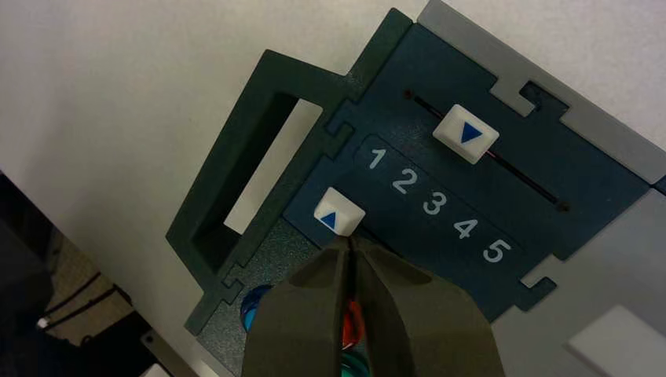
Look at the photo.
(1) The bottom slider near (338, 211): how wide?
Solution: 1.9 cm.
